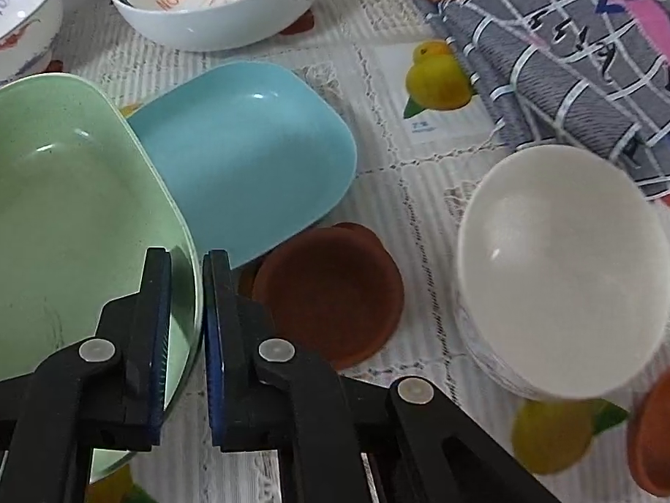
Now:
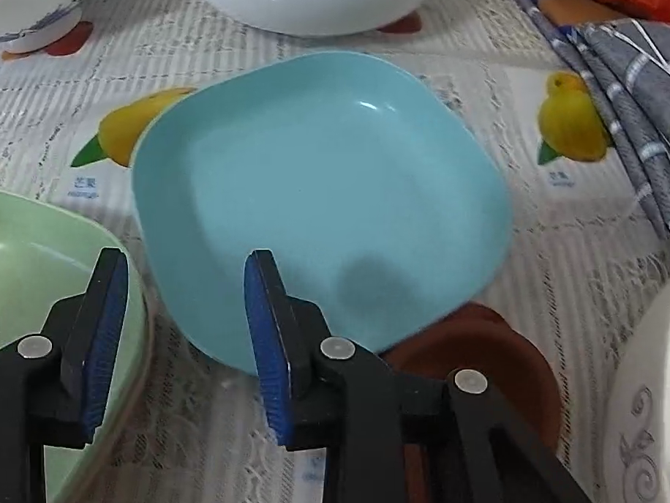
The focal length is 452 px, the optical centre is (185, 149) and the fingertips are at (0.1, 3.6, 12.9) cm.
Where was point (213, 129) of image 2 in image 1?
[156, 134]
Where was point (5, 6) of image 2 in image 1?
out of view
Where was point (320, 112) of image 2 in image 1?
[229, 108]
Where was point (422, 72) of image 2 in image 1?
[306, 64]
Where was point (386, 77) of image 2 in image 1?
[272, 75]
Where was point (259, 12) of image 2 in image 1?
[183, 40]
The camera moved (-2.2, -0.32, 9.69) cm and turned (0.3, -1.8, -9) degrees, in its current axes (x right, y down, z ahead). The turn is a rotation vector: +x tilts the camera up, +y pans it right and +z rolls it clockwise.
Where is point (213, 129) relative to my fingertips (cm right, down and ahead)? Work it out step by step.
Match in image 1: (156, 134)
Lens distortion: small
Corrected for the turn = (156, 134) rotated by (-0.3, 1.8, 9) degrees = (173, 133)
Shift in x = 173 - 213 = -40 px
Pixels from centre = 173 - 185 = -12 px
Depth = (focal length * move right - pixels from centre * move ahead) / shift = (452 * (-2.2) - (-12) * 9.69) / (-40) = (-994.4 - (-116.28)) / (-40) = -878.12 / (-40) = 22.0 cm
Right of the camera = (x - centre x) * depth / focal length = (213 - 185) * 22.0 / 452 = 1.4 cm
Down from the camera = (y - centre y) * depth / focal length = (129 - 149) * 22.0 / 452 = -1.0 cm
From the fingertips = (right, down, depth) - fingertips = (1.4, -1.0, 22.0) - (0.1, 3.6, 12.9) = (1.3, -4.6, 9.1) cm
If I closed now, would that point be between the fingertips? no
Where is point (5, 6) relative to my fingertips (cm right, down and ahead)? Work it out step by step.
Match in image 1: out of view, so can't triangulate
Depth by eye ~ 27.5 cm
Right of the camera ~ -12.1 cm
Down from the camera ~ -9.5 cm
From the fingertips = (right, down, depth) - fingertips = (-12.1, -9.5, 27.5) - (0.1, 3.6, 12.9) = (-12.2, -13.1, 14.6) cm
If I closed now, would that point be between the fingertips? no
